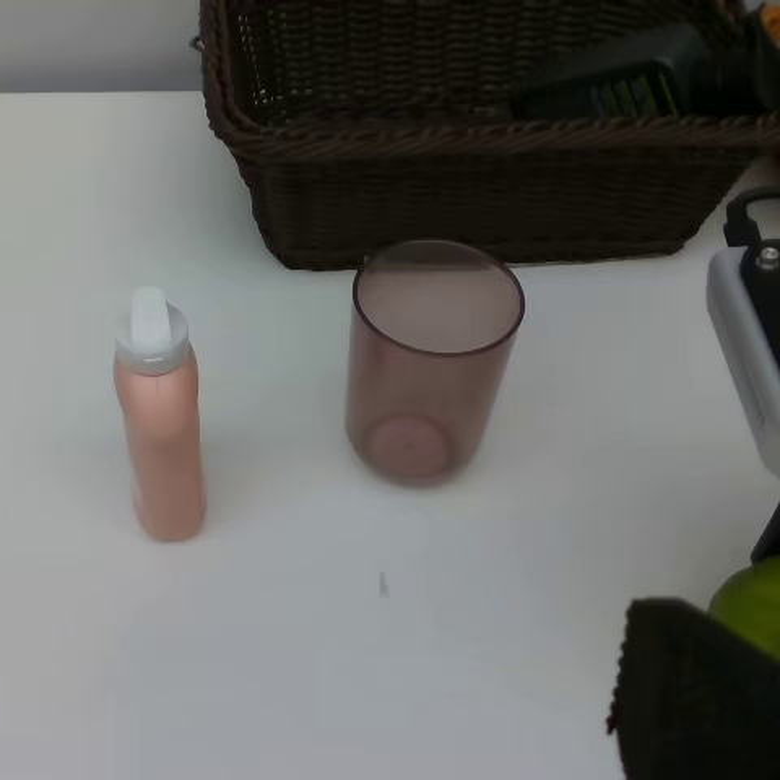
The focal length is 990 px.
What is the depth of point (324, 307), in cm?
53.8
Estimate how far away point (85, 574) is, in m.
0.430
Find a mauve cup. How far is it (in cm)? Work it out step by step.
Pixel: (439, 307)
Opposite edges: (380, 471), (456, 245)
Apparent size = √((456 − 380)² + (471 − 245)²) = 238 px
Actual size ≈ 10.7 cm
Distance = focal length × actual size / apparent size = 990 × 10.7 / 238 = 44.5 cm
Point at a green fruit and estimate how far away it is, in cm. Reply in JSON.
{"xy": [745, 592], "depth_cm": 34.3}
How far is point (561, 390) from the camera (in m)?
0.499
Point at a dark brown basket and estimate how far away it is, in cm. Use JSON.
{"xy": [351, 109], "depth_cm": 64.6}
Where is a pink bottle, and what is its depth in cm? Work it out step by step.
Pixel: (156, 369)
Opposite edges: (124, 416), (197, 412)
Apparent size = √((197 − 124)² + (416 − 412)²) = 73 px
Actual size ≈ 2.9 cm
Distance = focal length × actual size / apparent size = 990 × 2.9 / 73 = 39.3 cm
